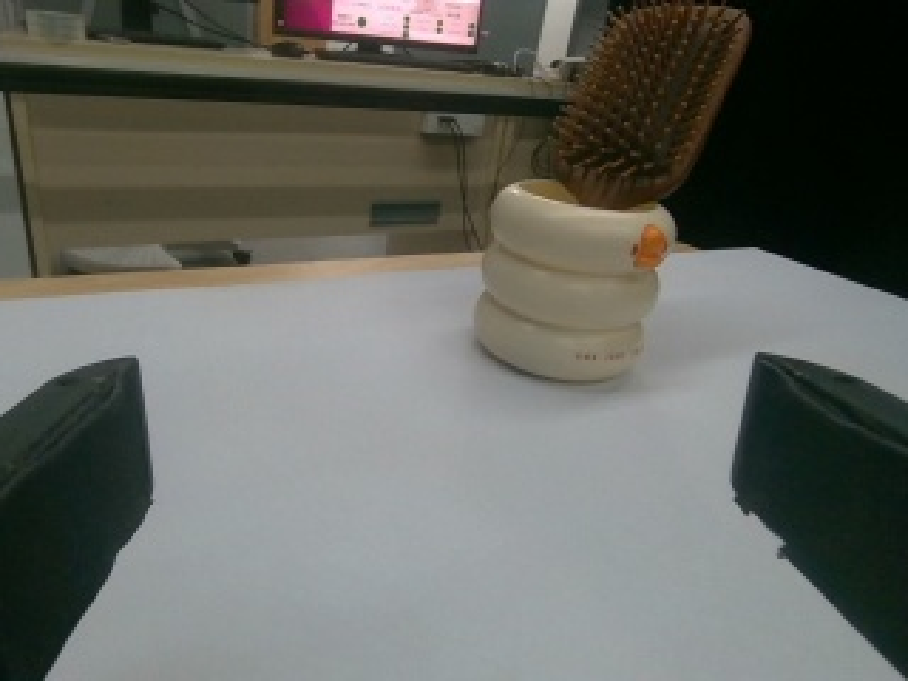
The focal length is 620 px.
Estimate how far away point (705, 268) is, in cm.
59.1
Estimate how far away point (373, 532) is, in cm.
23.1
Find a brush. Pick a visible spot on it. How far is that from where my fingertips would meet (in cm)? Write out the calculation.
Where the fingertips would meet: at (428, 381), depth ≈ 11.4 cm
Brush: at (639, 112), depth ≈ 33.7 cm
Forward = object depth - fingertip depth = 33.7 - 11.4 = 22.3 cm
Right of the fingertips ≈ 13.6 cm
Down from the fingertips ≈ -13.4 cm
Total distance = √(forward² + right² + down²) = √(22.3² + 13.6² + (-13.4)²) = 29.4 cm
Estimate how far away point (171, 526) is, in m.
0.223
